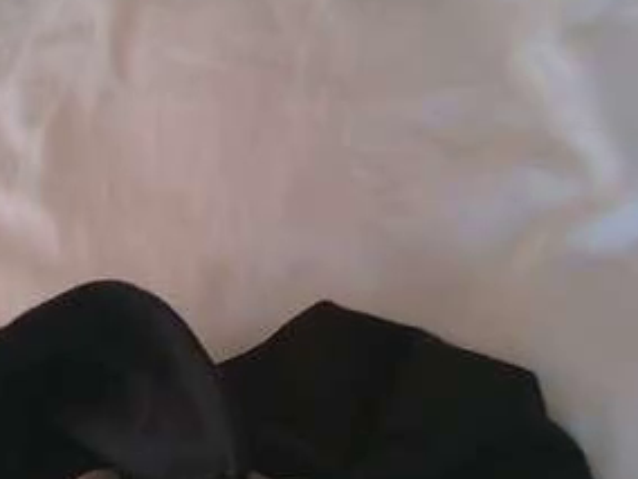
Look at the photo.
Give me the range from the camera to pixel x=207, y=259. Report lengths in cm.
About 39.3 centimetres
Give me the range from the camera to pixel x=445, y=448. Report lengths in cm.
About 27.7 centimetres
Give me the range from the camera to pixel x=205, y=277. Report lengths in cm.
About 38.8 centimetres
Give me the range from the camera to pixel x=311, y=261. Report lengths in cm.
About 36.1 centimetres
Give me the range from the camera to pixel x=322, y=217. Report lengths in cm.
About 37.0 centimetres
Give me the range from the camera to pixel x=344, y=194. Report lengths in cm.
About 36.9 centimetres
